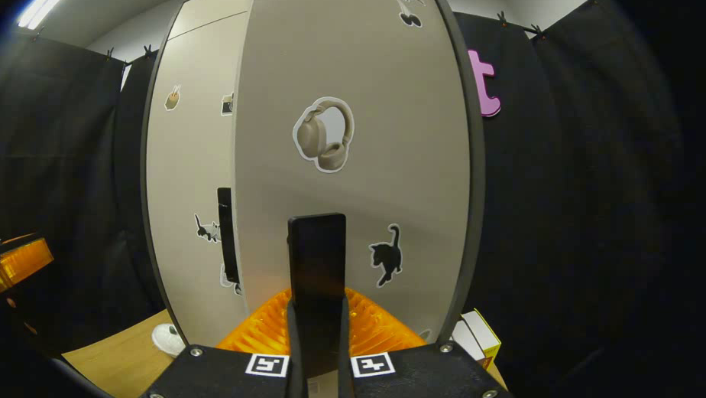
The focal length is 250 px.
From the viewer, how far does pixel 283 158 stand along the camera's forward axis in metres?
0.125

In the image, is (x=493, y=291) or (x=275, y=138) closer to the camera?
(x=275, y=138)

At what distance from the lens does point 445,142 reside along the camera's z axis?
160 millimetres

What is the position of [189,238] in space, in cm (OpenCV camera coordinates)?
(-14.1, 4.3, 17.9)

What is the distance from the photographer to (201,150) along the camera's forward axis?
0.172 meters

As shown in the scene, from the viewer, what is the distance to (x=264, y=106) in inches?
4.57

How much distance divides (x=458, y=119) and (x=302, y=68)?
0.383 ft

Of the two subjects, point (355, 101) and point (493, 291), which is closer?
point (355, 101)

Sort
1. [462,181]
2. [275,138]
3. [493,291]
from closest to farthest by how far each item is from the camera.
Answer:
[275,138], [462,181], [493,291]

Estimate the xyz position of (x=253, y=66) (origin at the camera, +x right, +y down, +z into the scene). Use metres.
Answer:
(-0.054, -0.083, 0.109)

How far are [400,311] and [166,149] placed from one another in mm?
248

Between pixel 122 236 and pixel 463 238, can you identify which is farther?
pixel 122 236

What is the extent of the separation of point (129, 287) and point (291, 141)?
1105 mm

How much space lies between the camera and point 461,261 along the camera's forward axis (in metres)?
0.180

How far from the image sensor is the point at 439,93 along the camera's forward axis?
0.507 ft

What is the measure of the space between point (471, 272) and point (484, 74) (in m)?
0.578

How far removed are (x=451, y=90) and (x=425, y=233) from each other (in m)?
0.120

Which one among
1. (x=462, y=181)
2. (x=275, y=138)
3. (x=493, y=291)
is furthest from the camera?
(x=493, y=291)

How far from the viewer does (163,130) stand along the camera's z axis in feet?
0.536

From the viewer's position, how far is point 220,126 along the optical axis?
17.0 centimetres

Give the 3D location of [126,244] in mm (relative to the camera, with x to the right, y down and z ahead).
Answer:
(-824, 225, 603)

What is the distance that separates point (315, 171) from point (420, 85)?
10.0 centimetres

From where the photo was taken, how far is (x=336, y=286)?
0.428 ft
